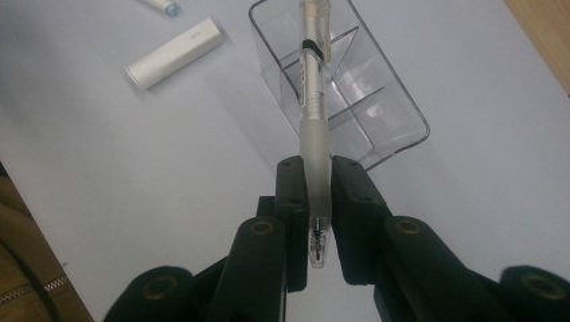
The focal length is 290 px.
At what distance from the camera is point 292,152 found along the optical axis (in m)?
0.28

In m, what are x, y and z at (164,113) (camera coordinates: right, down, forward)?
(-0.114, -0.045, 0.277)

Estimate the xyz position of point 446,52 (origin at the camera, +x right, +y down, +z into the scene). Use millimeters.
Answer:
(163, -109, 292)

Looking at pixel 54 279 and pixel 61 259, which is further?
pixel 54 279

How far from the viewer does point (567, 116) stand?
29.2cm

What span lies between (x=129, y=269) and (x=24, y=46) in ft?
0.77

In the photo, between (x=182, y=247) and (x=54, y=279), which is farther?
(x=54, y=279)

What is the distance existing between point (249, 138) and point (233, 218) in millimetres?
76

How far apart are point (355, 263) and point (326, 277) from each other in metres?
0.22

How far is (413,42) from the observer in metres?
0.29

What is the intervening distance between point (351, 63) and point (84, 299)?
0.31 m

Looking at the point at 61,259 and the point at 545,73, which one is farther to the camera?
the point at 545,73

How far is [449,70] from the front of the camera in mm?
291

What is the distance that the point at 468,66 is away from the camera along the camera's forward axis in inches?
11.49

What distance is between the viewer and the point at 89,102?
275 millimetres

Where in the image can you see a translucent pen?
(313, 101)

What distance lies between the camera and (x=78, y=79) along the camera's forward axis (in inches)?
10.87

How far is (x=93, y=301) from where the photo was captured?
263 millimetres
